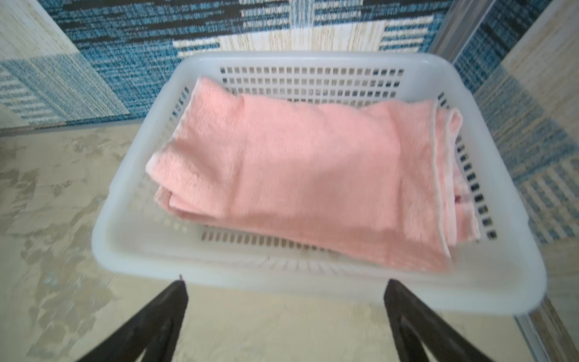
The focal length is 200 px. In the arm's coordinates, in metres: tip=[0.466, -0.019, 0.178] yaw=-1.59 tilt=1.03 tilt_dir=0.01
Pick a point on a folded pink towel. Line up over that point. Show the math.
Folded pink towel: pixel (297, 175)
Spot straight below the gripper: (293, 306)
Offset right in the image ≈ 0.010 m
Offset up in the image ≈ 0.134 m
Image right, in the arm's axes = (cos(yaw), sin(yaw)) = (cos(-1.59), sin(-1.59)) = (-0.019, -1.000)
Image up, in the arm's axes = (-sin(yaw), cos(yaw)) = (1.000, -0.019)
Move = offset right * image right + offset up * image up = 0.010 * (-0.019, -1.000) + 0.134 * (1.000, -0.019) = (0.134, -0.013) m
New position = tip + move = (0.466, -0.019) + (0.134, -0.013) = (0.600, -0.032) m
Length of the move = sqrt(0.134^2 + (-0.013)^2) = 0.135 m
Lined up already (within 0.02 m)? 0.135 >= 0.02, so no
